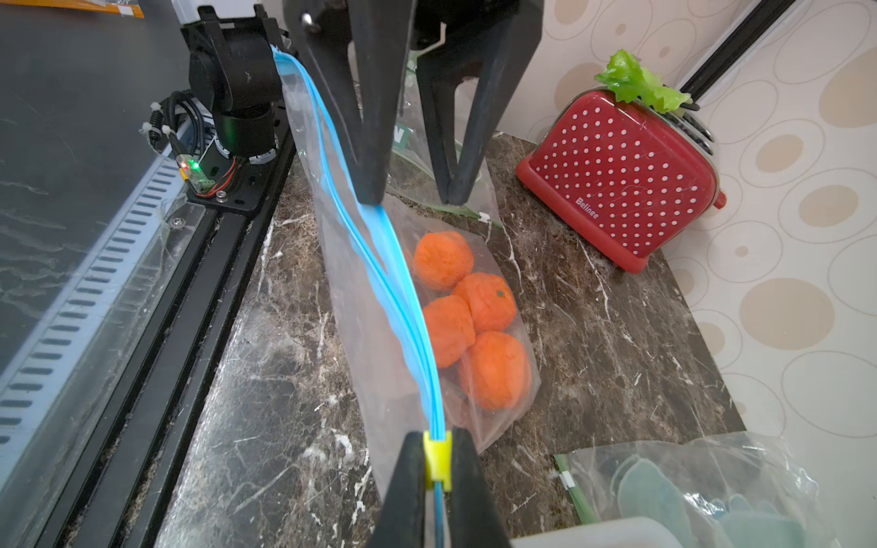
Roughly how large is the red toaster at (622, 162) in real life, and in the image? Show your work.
Actual span ≈ 23.9 cm
Endpoints: (564, 111), (690, 222)
Apparent span = √((690 - 564)² + (222 - 111)²) = 168 px
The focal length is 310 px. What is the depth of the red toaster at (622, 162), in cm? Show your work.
Distance = focal length × actual span / apparent span = 310 × 23.9 / 168 = 44.1 cm
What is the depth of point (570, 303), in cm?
46.8
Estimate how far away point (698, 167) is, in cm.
41.3
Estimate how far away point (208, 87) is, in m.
0.294
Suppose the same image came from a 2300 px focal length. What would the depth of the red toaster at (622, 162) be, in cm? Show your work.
Distance = focal length × actual span / apparent span = 2300 × 23.9 / 168 = 327.2 cm
